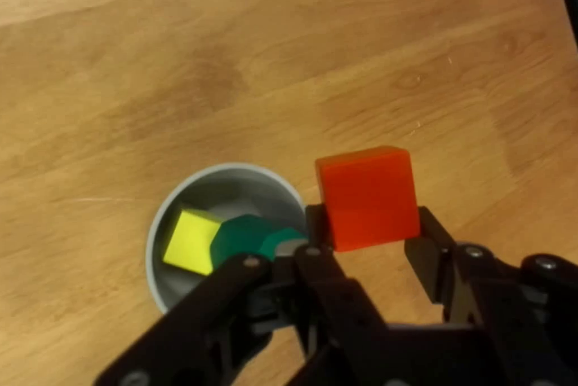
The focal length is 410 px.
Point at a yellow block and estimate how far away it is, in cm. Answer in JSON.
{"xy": [191, 240], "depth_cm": 22.0}
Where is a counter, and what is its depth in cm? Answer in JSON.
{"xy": [70, 92], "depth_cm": 22.5}
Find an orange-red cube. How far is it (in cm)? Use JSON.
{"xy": [368, 198], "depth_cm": 14.9}
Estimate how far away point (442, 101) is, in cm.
34.3
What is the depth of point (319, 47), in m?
0.29
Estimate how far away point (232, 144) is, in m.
0.26
